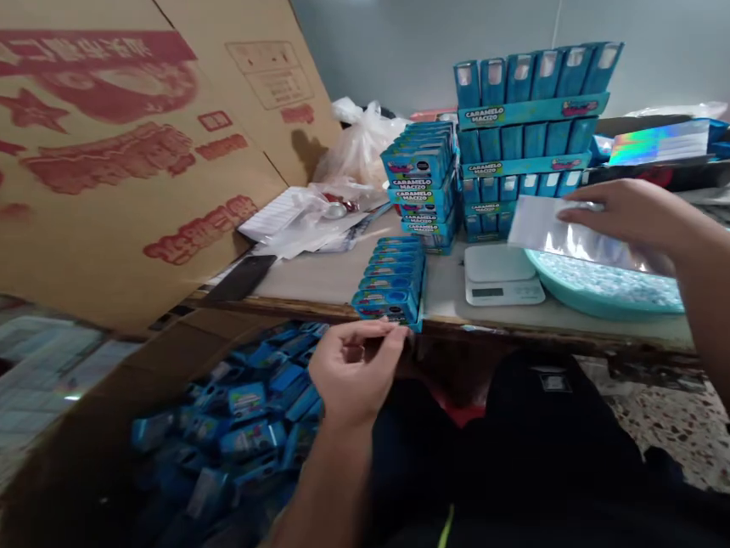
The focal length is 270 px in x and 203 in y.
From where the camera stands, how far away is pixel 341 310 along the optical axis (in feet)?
1.75

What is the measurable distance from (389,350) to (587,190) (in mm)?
286

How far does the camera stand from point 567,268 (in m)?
0.36

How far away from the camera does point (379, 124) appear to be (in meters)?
0.76

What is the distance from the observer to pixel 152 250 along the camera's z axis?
63.1 centimetres

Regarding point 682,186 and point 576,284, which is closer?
point 576,284

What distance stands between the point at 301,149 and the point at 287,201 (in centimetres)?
23.5

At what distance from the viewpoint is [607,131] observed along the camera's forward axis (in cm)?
54.5

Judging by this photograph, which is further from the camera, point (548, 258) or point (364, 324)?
point (548, 258)

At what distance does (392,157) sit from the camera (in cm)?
36.4

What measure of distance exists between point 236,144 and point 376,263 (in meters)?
0.53

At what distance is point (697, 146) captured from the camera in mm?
373

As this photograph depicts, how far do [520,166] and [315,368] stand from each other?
1.563 ft

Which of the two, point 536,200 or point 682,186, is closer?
point 536,200

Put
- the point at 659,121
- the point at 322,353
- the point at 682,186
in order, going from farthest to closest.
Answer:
the point at 659,121, the point at 682,186, the point at 322,353

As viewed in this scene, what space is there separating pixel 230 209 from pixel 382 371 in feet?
2.14

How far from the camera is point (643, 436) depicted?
0.69 metres

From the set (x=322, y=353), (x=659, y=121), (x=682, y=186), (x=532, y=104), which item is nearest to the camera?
(x=322, y=353)

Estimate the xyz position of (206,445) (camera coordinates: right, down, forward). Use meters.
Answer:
(-0.338, 0.509, 0.771)

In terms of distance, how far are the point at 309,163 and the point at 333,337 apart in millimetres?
831

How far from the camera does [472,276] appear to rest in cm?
46.3

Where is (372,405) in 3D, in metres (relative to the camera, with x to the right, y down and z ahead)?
(0.009, 0.157, 0.264)

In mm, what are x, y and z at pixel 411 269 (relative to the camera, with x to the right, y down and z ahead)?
(72, -8, 426)
